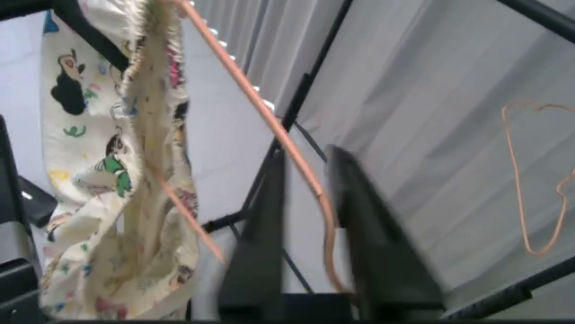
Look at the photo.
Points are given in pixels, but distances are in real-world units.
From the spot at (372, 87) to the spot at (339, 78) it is 23.9 cm.
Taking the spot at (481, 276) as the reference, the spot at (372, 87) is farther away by 29.7 cm.
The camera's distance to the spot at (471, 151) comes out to 118.2 cm.
